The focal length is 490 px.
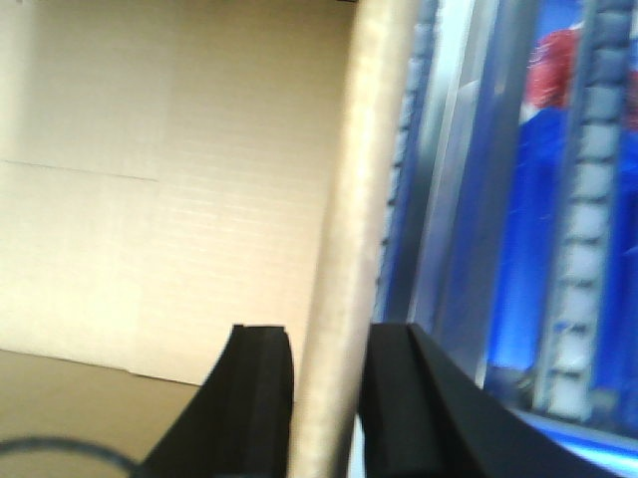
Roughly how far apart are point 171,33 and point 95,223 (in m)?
0.133

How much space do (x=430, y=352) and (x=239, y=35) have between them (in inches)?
10.72

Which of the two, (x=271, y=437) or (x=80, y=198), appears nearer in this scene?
(x=271, y=437)

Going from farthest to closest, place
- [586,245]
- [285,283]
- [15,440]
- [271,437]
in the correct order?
[586,245] > [285,283] > [15,440] > [271,437]

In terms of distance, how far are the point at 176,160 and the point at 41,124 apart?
0.308ft

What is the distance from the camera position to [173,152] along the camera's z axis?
1.040 feet

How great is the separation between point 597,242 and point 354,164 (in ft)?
1.251

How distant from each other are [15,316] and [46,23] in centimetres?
19.3

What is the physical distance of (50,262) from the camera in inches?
12.71

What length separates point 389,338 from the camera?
0.103 meters

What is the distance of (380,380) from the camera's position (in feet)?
0.296

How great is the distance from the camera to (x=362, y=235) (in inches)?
3.50

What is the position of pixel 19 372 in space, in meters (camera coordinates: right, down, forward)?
(-0.178, 0.090, 0.296)

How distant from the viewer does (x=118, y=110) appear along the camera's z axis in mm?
322

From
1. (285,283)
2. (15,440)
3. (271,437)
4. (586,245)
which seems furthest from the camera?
(586,245)

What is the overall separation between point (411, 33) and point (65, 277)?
0.989ft

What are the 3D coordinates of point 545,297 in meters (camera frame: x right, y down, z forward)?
(0.187, 0.062, 0.406)

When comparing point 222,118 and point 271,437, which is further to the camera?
point 222,118

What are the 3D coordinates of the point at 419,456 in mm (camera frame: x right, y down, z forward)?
(15, 35, 74)

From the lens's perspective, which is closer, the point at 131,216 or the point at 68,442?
the point at 68,442

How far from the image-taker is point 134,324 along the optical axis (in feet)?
1.040

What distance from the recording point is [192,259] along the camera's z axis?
0.314 metres

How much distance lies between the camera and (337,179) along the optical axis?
3.58 inches
